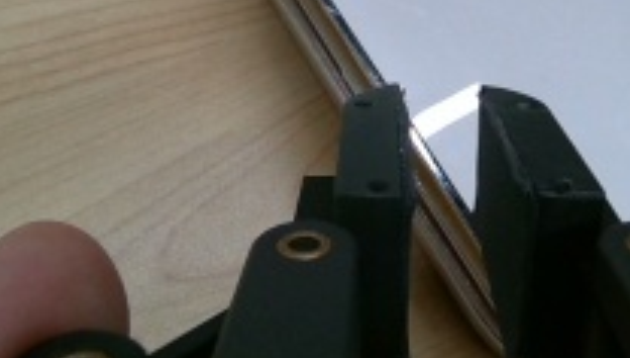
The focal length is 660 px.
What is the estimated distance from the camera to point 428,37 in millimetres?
164

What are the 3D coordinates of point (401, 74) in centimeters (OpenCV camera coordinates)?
(2.1, -2.6, 15.9)

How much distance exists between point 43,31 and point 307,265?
10.9 cm

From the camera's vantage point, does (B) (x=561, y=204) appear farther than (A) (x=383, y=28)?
No

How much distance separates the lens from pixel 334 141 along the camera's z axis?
150mm

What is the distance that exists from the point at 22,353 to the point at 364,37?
0.115m

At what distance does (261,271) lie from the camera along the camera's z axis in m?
0.067

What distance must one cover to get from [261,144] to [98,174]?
0.110 feet

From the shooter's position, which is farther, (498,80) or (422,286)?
(498,80)

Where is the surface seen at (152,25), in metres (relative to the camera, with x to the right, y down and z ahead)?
(-0.038, -0.036, 0.155)

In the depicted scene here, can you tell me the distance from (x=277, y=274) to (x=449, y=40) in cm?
11.5

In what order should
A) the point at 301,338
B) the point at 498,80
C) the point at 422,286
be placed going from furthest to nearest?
1. the point at 498,80
2. the point at 422,286
3. the point at 301,338

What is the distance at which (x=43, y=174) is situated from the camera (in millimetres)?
135

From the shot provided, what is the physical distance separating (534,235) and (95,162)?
0.094 meters

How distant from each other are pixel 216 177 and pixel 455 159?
0.172ft

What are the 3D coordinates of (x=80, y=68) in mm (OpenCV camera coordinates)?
(-51, -24, 147)

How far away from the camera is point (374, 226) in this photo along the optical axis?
7.5 centimetres

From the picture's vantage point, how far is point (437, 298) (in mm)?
137

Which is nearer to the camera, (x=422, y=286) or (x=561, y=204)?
(x=561, y=204)

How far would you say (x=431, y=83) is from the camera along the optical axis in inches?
6.26

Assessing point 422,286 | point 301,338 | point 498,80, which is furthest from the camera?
point 498,80

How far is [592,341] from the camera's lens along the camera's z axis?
0.074m

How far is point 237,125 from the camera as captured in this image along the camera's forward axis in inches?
5.80
